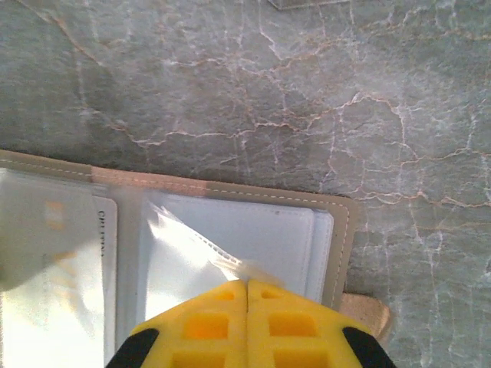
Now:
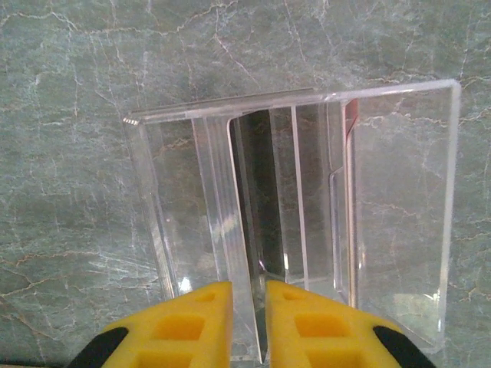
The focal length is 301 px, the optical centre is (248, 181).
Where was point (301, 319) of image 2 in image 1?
on the gripper
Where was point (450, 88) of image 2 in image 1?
out of view
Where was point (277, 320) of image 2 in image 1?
on the gripper
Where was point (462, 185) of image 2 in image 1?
out of view
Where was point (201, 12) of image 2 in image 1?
out of view
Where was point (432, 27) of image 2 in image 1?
out of view
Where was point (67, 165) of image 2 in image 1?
out of view
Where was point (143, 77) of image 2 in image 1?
out of view
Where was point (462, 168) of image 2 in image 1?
out of view
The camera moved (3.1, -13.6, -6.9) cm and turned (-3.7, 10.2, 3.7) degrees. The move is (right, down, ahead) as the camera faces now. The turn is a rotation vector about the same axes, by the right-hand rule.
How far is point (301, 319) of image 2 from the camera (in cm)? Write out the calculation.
Match in image 1: it moves with the camera, so can't triangulate
Estimated depth: about 7.0 cm
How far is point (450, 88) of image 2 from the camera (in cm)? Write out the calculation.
Match in image 1: out of view, so can't triangulate
Estimated depth: about 15.5 cm
